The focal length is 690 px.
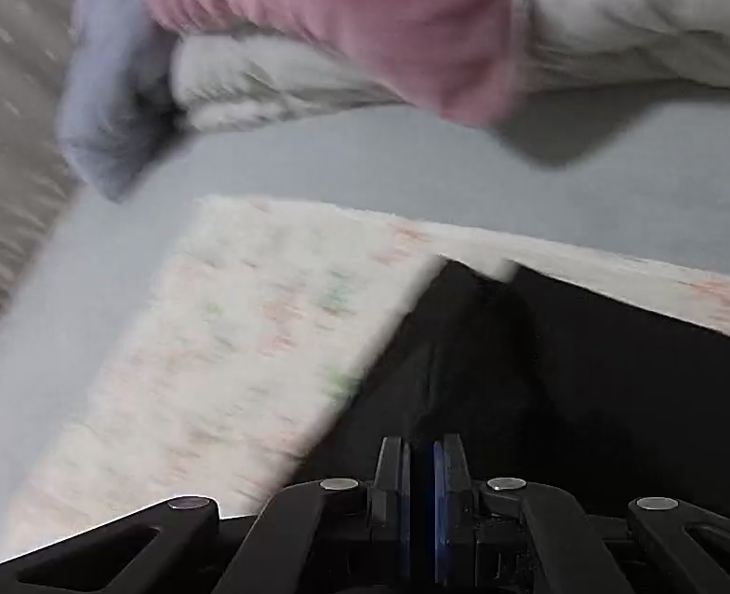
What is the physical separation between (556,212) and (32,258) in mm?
2074

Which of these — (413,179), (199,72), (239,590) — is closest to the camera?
(239,590)

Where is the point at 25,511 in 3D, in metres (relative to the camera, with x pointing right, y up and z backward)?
(-0.315, -0.195, -0.560)

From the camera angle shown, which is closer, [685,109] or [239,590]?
[239,590]

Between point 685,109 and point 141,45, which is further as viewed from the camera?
point 141,45

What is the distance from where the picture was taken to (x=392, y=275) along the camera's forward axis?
13.82 inches

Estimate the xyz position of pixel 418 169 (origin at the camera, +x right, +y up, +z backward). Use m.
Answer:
(0.030, 0.073, -0.390)

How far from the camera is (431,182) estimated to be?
1.224 feet

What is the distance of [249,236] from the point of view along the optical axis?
50.6 centimetres

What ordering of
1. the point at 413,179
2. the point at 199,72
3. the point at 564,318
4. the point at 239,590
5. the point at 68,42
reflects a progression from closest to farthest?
the point at 239,590 < the point at 564,318 < the point at 413,179 < the point at 199,72 < the point at 68,42

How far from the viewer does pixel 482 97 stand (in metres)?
0.276

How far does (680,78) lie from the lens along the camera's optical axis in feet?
0.904

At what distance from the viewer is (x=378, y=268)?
361 millimetres

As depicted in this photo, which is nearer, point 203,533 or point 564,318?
point 203,533

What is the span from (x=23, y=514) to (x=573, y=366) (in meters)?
0.545

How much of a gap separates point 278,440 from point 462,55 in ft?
0.678

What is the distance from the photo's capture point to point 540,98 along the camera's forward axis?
34.5cm

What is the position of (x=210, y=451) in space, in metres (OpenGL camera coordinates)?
(-0.090, -0.089, -0.388)

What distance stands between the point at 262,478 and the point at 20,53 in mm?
2045

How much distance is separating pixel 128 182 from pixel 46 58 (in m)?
1.374

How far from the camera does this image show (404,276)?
344 millimetres

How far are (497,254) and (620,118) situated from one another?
0.086 meters

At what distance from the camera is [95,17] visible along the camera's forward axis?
850mm
